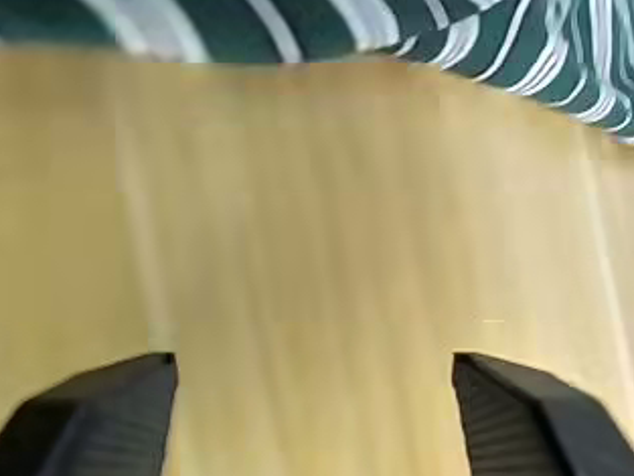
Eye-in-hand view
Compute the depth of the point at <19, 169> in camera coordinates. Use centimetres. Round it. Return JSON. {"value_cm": 11}
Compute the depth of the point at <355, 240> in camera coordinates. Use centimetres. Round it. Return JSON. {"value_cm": 16}
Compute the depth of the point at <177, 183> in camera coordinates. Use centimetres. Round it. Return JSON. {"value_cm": 13}
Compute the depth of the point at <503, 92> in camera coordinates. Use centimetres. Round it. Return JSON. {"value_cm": 22}
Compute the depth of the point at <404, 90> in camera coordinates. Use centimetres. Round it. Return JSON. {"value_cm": 19}
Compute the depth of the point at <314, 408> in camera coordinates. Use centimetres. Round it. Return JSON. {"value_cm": 14}
